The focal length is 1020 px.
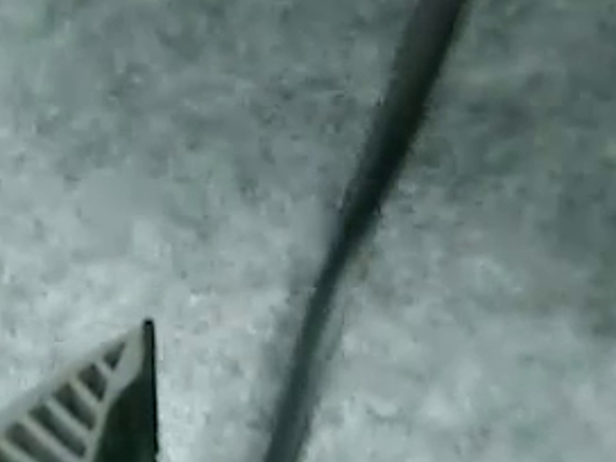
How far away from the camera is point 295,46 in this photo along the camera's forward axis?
0.138 meters

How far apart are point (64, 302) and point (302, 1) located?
58mm

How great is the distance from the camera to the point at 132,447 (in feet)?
0.372

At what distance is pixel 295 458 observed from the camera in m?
0.155

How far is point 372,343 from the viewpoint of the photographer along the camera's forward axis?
0.146m

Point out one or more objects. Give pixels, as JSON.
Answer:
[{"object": "cord", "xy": [343, 250]}]

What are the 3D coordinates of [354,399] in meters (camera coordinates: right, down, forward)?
(0.007, 0.024, 0.150)

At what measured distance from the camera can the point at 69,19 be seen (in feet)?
0.466

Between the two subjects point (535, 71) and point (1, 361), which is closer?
point (535, 71)

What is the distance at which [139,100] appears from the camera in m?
0.142

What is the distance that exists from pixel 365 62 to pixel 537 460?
61 mm

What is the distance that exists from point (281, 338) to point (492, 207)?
0.119 feet

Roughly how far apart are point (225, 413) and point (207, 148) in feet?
0.135

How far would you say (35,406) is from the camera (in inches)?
4.23

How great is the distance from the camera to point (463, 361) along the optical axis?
14.5 cm

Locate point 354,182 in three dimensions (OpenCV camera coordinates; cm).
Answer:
(0.6, -0.7, 14.0)
